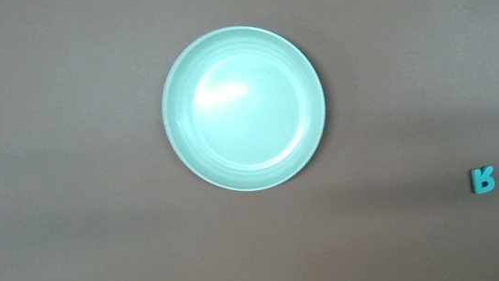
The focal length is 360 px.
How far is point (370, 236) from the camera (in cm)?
50.2
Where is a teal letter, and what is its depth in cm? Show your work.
Location: (481, 180)
Edge pixels: (482, 168), (483, 193)
Apparent span = sqrt((483 - 482)**2 + (193 - 168)**2) = 25 px
True span ~ 3.4 cm
Depth = focal length * true span / apparent span = 360 * 3.4 / 25 = 49.0 cm
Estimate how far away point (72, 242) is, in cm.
50.6
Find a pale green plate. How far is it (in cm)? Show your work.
Location: (244, 109)
Edge pixels: (162, 108), (325, 108)
Apparent span = 325 - 162 = 163 px
True span ~ 19.9 cm
Depth = focal length * true span / apparent span = 360 * 19.9 / 163 = 44.0 cm
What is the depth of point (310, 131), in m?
0.454
